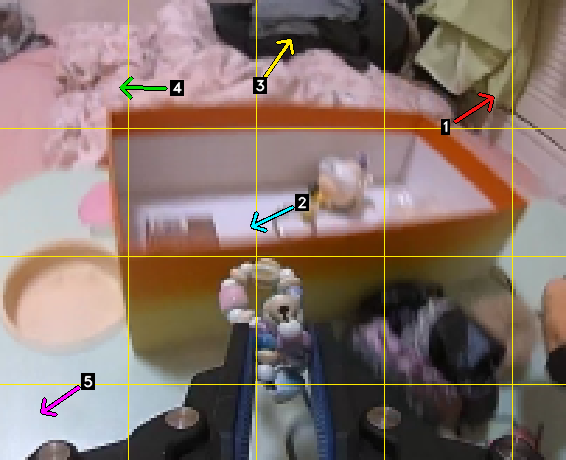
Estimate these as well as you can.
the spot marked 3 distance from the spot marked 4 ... 43 centimeters.
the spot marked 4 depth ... 80 centimeters.
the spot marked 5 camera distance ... 16 centimeters.
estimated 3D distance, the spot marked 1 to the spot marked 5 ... 116 centimeters.
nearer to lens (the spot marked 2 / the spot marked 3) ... The spot marked 2.
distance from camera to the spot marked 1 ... 99 centimeters.
